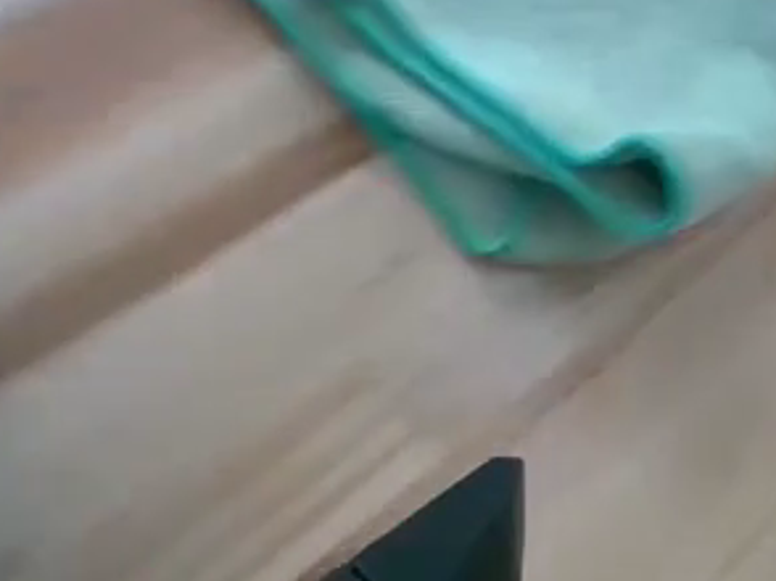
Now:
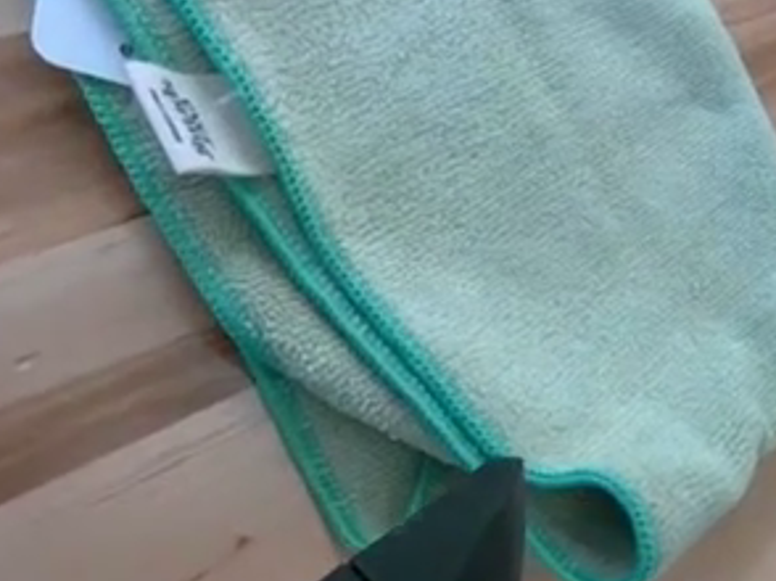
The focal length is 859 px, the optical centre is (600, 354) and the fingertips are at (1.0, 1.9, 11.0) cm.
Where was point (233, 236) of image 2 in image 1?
[347, 42]
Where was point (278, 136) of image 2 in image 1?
out of view
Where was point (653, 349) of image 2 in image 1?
[685, 72]
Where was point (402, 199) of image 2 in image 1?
out of view
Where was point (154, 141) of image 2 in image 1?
out of view
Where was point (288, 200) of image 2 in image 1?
[380, 8]
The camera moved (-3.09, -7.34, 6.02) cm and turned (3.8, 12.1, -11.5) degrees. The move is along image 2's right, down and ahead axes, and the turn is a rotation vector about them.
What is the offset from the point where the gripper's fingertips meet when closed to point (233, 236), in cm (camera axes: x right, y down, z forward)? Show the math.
Same point in image 1: (347, 42)
Lens distortion: small
With the camera's turn undone = (347, 42) rotated by (-3.8, -12.1, 11.5) degrees = (213, 18)
Disparity in y = 18 - 236 = -218 px
Pixels from centre = 18 - 354 = -336 px
Depth = (focal length * move down - pixels from centre * move ahead) / disparity = (859 * (-7.34) - (-336) * 6.02) / (-218) = (-6305.06 - (-2022.72)) / (-218) = -4282.34 / (-218) = 19.6 cm
Right of the camera = (x - centre x) * depth / focal length = (233 - 600) * 19.6 / 859 = -8.4 cm
Down from the camera = (y - centre y) * depth / focal length = (236 - 354) * 19.6 / 859 = -2.7 cm
Offset = (right, down, depth) - fingertips = (-8.4, -2.7, 19.6) - (1.0, 1.9, 11.0) = (-9.4, -4.6, 8.6) cm
Between the fingers? no
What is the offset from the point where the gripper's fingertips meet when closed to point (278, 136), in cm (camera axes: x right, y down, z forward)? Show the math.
Same point in image 1: out of view, so can't triangulate
Estimated depth ≈ 19.0 cm
Right of the camera = (x - centre x) * depth / focal length = (278 - 600) * 19.0 / 859 = -7.1 cm
Down from the camera = (y - centre y) * depth / focal length = (136 - 354) * 19.0 / 859 = -4.8 cm
Offset = (right, down, depth) - fingertips = (-7.1, -4.8, 19.0) - (1.0, 1.9, 11.0) = (-8.1, -6.7, 8.0) cm
Between the fingers? no
